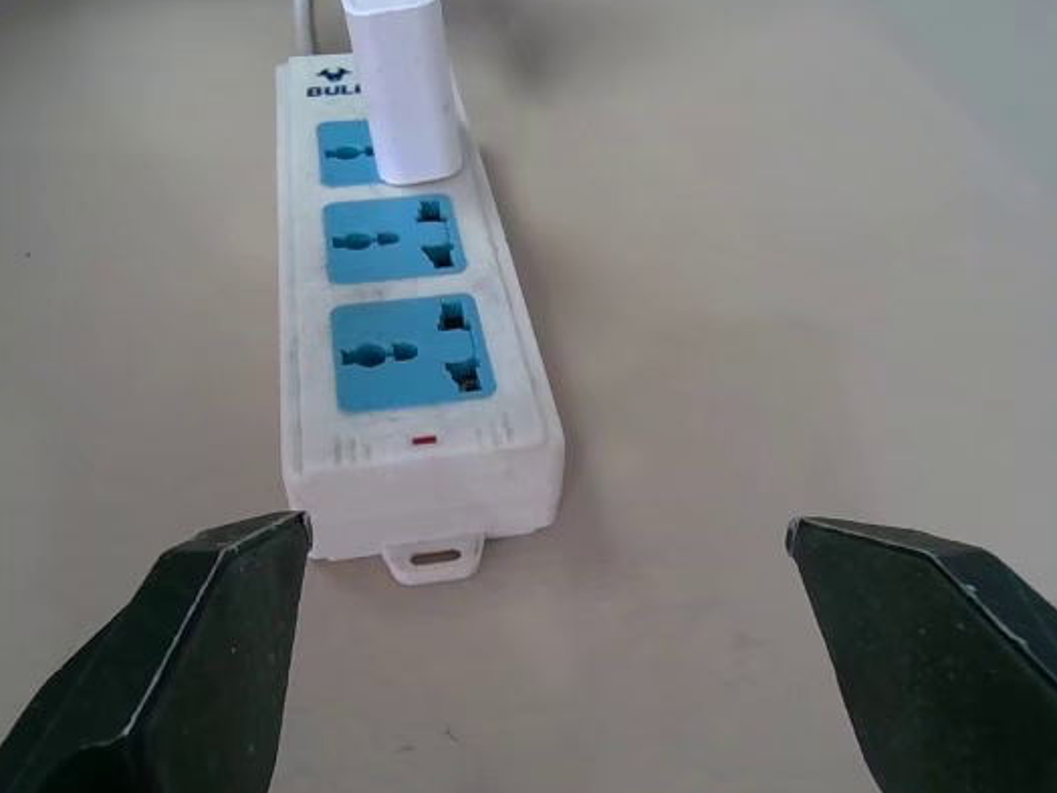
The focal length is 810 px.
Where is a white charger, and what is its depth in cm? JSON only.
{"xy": [402, 71], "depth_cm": 19.6}
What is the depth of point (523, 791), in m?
0.155
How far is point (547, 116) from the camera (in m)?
0.308
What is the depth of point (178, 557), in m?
0.075
